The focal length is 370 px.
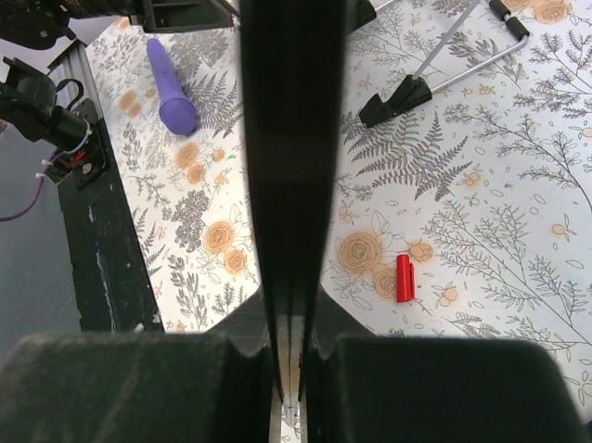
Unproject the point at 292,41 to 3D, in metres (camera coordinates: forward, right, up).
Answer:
(0.039, 0.000, 0.019)

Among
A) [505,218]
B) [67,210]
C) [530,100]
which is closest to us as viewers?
[505,218]

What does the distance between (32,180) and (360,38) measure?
628 millimetres

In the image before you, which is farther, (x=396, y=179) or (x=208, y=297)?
(x=208, y=297)

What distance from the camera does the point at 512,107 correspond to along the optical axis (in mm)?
335

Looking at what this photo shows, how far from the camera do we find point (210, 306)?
0.400 metres

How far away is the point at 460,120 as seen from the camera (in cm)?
35.2

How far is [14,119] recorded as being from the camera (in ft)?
1.689

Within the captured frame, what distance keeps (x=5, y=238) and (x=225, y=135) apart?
47.0 cm

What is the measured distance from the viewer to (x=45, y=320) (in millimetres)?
514

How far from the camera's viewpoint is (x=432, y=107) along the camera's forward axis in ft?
1.215

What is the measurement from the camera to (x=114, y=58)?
694 mm

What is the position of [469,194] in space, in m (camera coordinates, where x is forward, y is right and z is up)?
(0.325, 0.155, 0.024)

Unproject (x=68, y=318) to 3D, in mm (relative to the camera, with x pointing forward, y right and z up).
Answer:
(493, -312, -133)

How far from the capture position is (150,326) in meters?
0.427

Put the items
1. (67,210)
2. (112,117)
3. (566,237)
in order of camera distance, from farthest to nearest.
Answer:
(112,117)
(67,210)
(566,237)

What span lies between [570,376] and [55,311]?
0.593 metres

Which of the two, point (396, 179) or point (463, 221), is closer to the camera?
point (463, 221)

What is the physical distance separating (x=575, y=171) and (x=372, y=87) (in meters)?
0.214

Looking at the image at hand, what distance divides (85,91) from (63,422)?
81.4 cm

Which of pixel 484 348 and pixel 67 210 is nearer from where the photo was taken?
pixel 484 348

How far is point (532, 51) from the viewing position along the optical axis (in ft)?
1.135

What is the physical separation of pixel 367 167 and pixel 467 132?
0.322 ft
